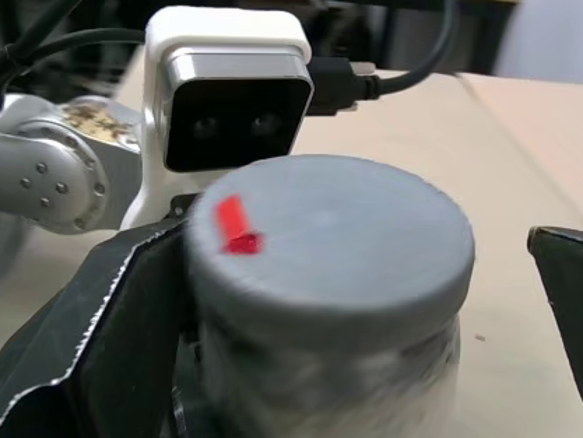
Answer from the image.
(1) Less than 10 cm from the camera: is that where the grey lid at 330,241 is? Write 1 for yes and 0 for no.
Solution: 1
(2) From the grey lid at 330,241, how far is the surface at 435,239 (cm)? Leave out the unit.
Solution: 1.7
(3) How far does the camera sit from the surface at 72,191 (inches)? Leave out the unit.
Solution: 9.8
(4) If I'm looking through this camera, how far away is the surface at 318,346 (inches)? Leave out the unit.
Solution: 3.0
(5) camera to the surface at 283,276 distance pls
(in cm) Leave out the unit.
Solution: 7.8
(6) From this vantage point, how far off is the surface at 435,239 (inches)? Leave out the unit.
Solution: 3.5
